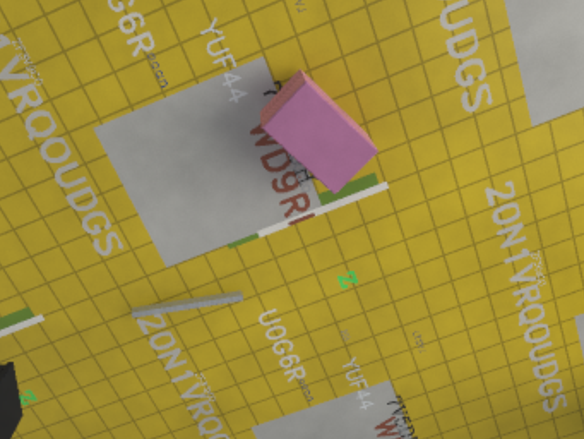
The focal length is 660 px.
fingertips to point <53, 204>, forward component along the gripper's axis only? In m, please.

0.296

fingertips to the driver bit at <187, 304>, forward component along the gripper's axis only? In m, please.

0.293

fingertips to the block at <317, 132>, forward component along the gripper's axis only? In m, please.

0.265

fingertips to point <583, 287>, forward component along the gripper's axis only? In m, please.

0.311

